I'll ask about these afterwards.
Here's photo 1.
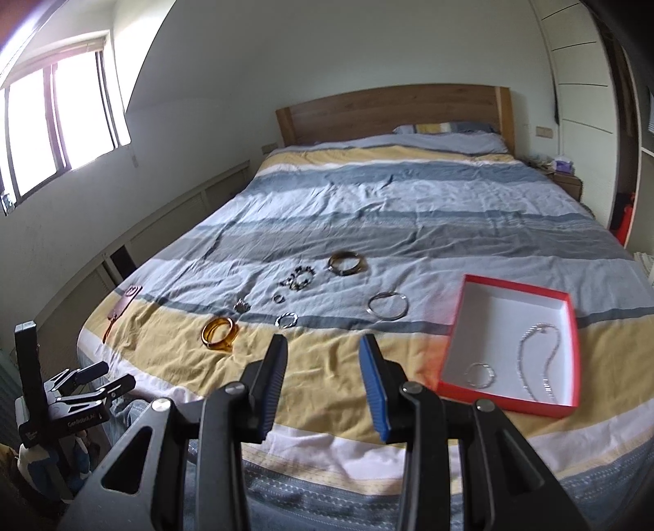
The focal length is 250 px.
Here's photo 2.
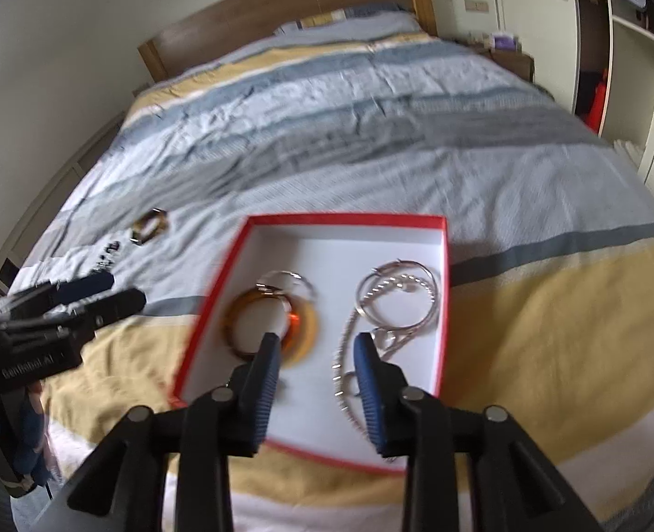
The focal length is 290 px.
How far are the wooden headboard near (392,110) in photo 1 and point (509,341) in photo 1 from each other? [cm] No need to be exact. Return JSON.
{"result_cm": 179}
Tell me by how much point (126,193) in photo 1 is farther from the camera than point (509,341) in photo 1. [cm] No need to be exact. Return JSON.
{"result_cm": 83}
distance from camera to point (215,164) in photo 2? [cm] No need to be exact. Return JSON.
{"result_cm": 50}
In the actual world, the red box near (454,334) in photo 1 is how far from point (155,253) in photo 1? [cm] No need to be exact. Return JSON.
{"result_cm": 169}
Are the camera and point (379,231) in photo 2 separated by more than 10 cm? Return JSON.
{"result": true}
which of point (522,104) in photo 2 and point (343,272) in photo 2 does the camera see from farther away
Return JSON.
{"result": "point (522,104) in photo 2"}
